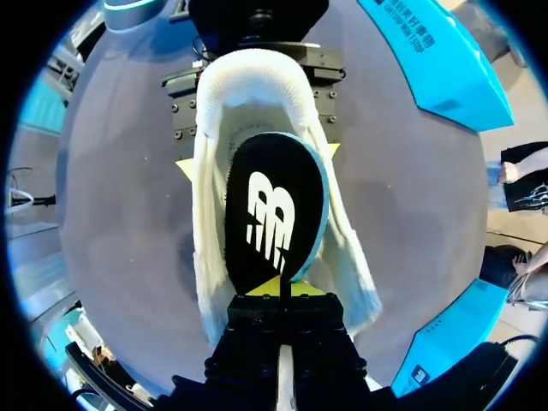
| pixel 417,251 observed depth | 0.202 m. |
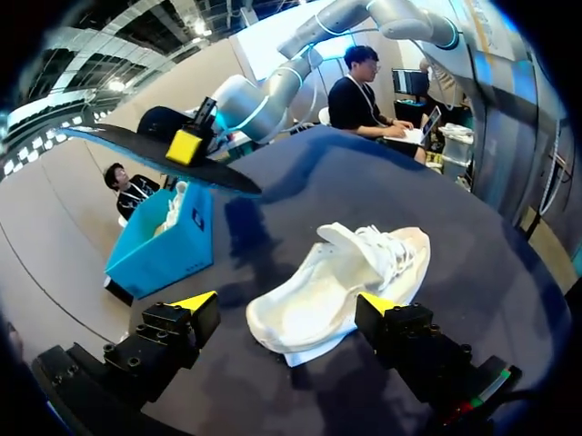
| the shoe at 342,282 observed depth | 0.236 m. |
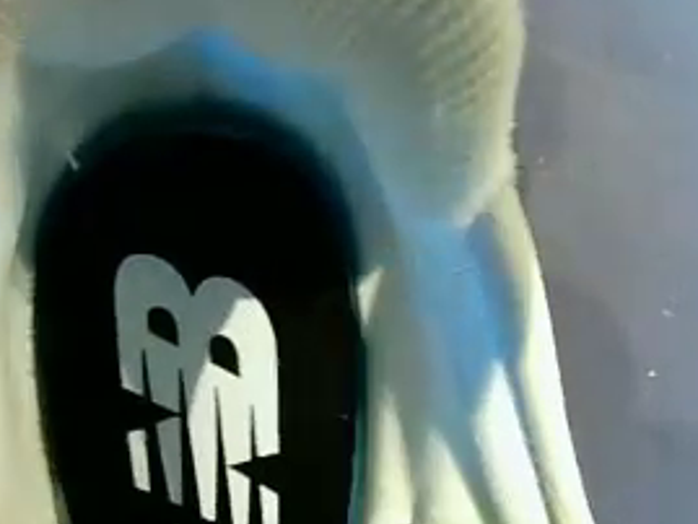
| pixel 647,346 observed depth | 0.166 m. |
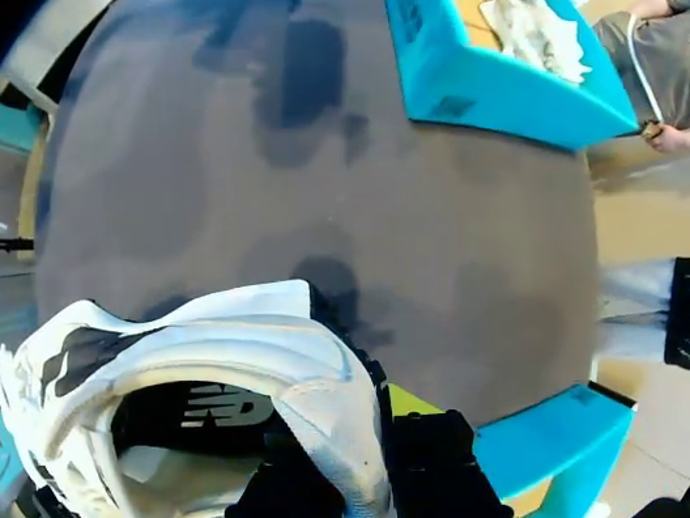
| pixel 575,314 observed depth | 0.312 m. |
